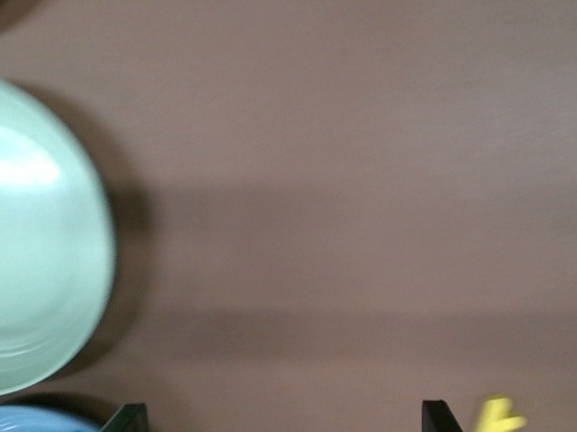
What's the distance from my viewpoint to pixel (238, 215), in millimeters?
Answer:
288
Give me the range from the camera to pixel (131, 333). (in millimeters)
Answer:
305
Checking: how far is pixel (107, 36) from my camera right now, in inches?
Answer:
11.3
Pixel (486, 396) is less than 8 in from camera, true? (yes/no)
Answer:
no
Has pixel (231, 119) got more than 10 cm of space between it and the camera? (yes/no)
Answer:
yes
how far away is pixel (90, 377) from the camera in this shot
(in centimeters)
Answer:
31.2
